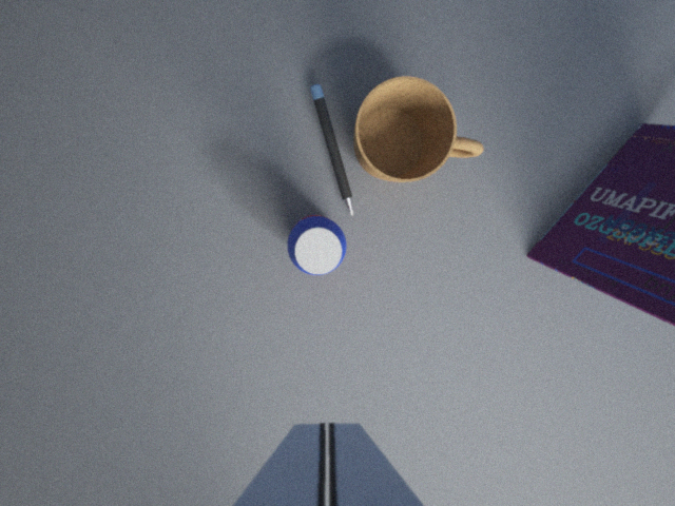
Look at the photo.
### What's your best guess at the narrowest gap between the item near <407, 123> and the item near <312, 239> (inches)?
2.0

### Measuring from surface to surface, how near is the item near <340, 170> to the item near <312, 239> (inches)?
0.7

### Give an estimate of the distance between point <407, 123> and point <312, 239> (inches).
6.9

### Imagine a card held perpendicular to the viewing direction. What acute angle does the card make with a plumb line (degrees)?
82

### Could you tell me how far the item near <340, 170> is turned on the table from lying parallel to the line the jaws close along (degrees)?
74

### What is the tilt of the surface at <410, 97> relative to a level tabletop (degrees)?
84

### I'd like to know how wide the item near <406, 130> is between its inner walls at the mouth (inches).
2.9

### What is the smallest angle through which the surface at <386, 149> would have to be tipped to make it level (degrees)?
0

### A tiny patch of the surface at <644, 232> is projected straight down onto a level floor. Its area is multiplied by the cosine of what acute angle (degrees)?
67

